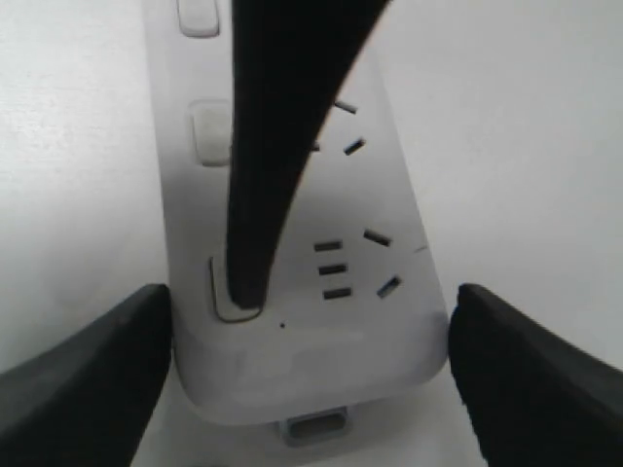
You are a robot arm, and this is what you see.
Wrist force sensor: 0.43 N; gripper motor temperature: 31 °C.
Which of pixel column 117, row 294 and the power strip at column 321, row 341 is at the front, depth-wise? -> power strip at column 321, row 341
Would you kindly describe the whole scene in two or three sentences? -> A white power strip with several switches and dark socket slots lies on a pale, plain surface. A long dark object reaches down from the top of the view over the switch nearest the rounded end. Dark gripper fingers are visible at the lower left and lower right.
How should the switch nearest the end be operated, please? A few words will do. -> Press gently, avoiding the socket slots.
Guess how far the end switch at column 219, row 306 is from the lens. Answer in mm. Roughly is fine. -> 112
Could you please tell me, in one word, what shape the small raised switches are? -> Rectangular
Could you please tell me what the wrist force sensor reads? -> It reads 0.43 N.
